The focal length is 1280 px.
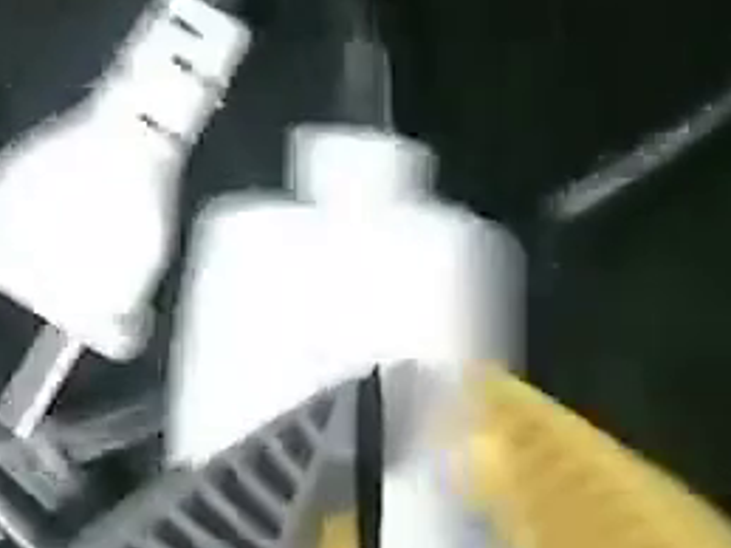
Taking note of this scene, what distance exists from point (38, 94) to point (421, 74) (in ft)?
0.139

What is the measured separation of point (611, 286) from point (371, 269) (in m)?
0.030

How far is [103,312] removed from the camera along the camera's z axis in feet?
0.452

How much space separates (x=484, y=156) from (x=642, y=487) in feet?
0.148

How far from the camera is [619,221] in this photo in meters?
0.140

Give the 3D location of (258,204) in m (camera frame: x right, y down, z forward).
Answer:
(-0.011, -0.007, 0.135)

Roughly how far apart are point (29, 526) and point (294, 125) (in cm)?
5.5

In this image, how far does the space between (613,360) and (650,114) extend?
1.12 inches

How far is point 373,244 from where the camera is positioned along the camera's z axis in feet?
0.420

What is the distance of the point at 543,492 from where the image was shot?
0.109m

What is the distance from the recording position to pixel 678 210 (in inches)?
5.45

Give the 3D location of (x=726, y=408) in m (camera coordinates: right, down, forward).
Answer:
(0.041, 0.015, 0.145)

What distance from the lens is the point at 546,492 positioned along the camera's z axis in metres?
0.109

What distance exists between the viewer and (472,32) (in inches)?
5.31

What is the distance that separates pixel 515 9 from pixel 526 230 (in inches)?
0.96

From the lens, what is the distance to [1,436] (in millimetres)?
150

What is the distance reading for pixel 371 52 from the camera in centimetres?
13.6

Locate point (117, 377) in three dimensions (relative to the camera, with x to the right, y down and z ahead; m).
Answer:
(-0.029, 0.012, 0.151)
